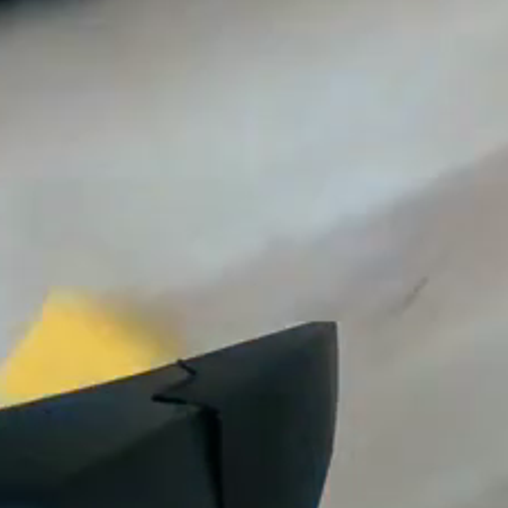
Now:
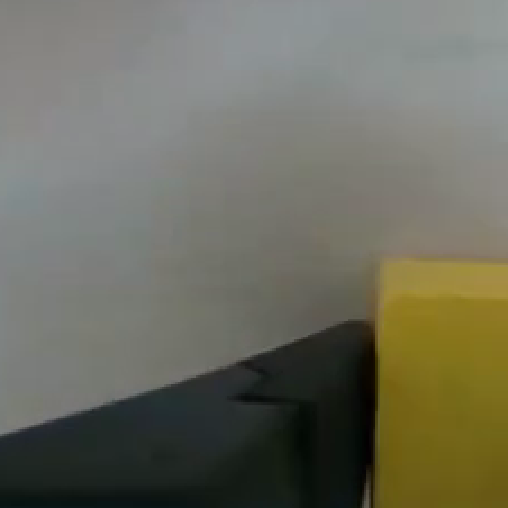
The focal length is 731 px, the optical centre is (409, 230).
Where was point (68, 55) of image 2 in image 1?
[100, 133]
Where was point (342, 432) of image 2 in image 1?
on the gripper
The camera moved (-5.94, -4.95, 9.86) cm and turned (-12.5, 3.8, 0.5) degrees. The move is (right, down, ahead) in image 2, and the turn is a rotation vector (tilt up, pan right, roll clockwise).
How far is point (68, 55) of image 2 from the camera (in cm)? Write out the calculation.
Same point in image 1: (100, 133)
Lens distortion: small
With the camera's turn undone = (100, 133) rotated by (12.5, -3.8, -0.5) degrees = (20, -40)
Parallax in y = -40 - 55 = -95 px
Pixels from centre = -40 - 230 = -270 px
Depth = (focal length × move down - pixels from centre × move ahead) / parallax = (731 × (-4.95) - (-270) × 9.86) / (-95) = (-3618.45 - (-2662.2)) / (-95) = -956.25 / (-95) = 10.1 cm
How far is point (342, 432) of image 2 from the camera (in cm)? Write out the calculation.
Same point in image 1: it moves with the camera, so can't triangulate
Depth by eye ≈ 7.9 cm
